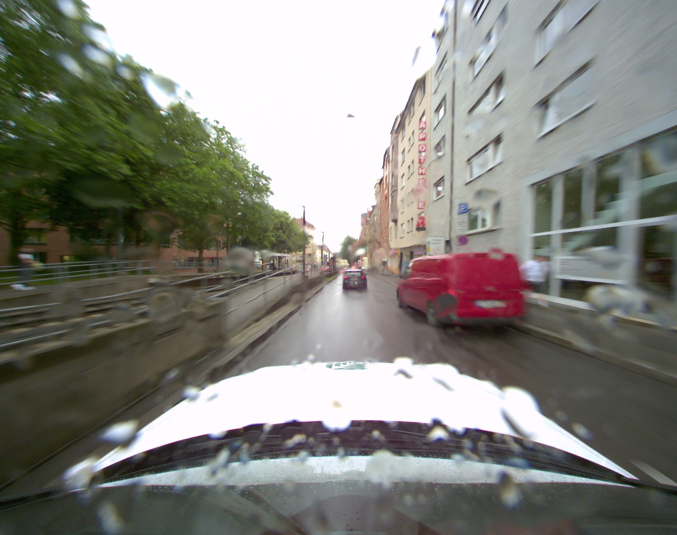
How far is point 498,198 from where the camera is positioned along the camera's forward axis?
38.8 ft

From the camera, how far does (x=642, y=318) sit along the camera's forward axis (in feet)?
18.2

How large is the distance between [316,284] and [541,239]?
13740 millimetres

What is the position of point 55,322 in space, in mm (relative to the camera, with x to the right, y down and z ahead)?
(-8345, 1613, 7342)

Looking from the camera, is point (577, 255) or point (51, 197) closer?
point (577, 255)

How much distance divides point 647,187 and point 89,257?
3802 centimetres

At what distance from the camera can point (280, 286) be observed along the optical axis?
36.9ft

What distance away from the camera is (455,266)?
18.0 ft

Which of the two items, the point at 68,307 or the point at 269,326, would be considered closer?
the point at 269,326

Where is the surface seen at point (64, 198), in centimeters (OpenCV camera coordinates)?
(-1823, -433, 1655)

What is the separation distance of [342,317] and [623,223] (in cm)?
738

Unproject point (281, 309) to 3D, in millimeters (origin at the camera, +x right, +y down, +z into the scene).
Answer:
(-1984, 1376, 8123)

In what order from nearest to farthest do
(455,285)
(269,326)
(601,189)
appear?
(455,285) < (269,326) < (601,189)

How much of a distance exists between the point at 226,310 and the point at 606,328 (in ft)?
23.7

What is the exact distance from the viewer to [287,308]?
8.45 meters

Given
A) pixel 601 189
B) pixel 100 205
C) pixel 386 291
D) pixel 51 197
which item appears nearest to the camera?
pixel 601 189

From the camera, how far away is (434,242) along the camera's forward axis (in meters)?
13.4

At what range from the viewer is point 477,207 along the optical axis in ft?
42.8

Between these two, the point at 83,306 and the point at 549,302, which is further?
the point at 83,306

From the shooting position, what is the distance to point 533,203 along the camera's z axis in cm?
919

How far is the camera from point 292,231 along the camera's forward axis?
220 ft

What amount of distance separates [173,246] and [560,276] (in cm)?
4162

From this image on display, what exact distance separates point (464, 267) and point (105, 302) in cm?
1492
